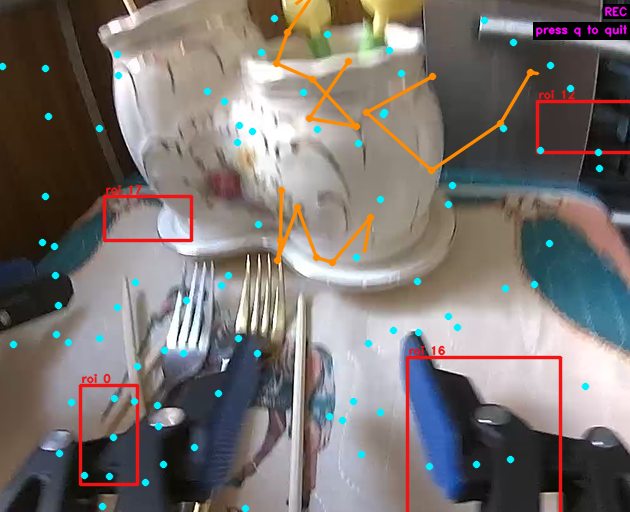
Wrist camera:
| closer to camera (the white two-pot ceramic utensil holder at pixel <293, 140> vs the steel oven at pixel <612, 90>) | The white two-pot ceramic utensil holder. |
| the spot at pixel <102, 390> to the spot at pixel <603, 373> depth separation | 0.04 m. |
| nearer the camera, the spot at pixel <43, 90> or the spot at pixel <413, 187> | The spot at pixel <413, 187>. |
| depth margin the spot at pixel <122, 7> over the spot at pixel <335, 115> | 0.24 m. |
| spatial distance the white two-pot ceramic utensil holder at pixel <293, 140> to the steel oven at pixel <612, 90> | 1.55 m. |
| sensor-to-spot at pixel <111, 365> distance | 0.18 m. |
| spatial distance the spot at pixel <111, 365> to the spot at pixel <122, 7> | 0.44 m. |
